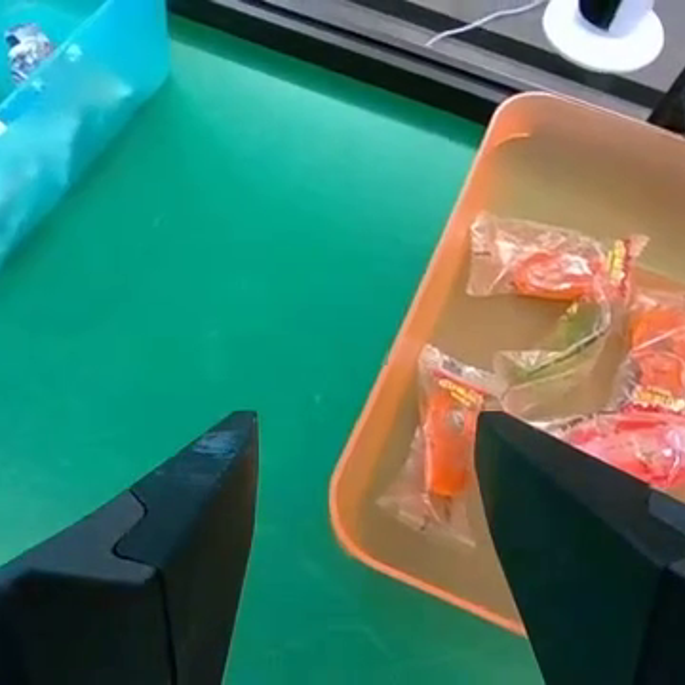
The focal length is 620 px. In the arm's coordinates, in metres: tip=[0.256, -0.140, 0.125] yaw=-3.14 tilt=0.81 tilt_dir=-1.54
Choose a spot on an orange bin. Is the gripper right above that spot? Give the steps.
Orange bin: at (583, 170)
Spot straight below the gripper: (366, 548)
Error right in the image ≈ 0.092 m
Error up in the image ≈ 0.144 m
Image right, in the arm's axes = (cos(yaw), sin(yaw)) = (cos(-3.14), sin(-3.14)) = (-1.000, -0.002)
Image up, in the arm's axes = (-sin(yaw), cos(yaw)) = (0.002, -1.000)
Move = error right * image right + error up * image up = 0.092 * (-1.000, -0.002) + 0.144 * (0.002, -1.000) = (-0.092, -0.144) m
New position = tip + move = (0.256, -0.140) + (-0.092, -0.144) = (0.164, -0.284) m
Distance to move = sqrt((-0.092)^2 + (-0.144)^2) = 0.171 m
Lined up (within 0.02 m)? 0.171 >= 0.02, so no
